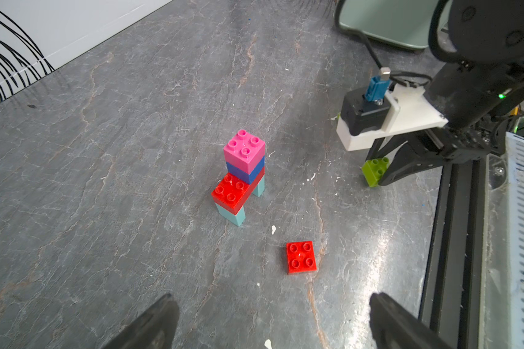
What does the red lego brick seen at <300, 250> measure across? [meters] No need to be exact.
about 0.03 metres
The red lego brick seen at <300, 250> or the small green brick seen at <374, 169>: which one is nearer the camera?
the red lego brick
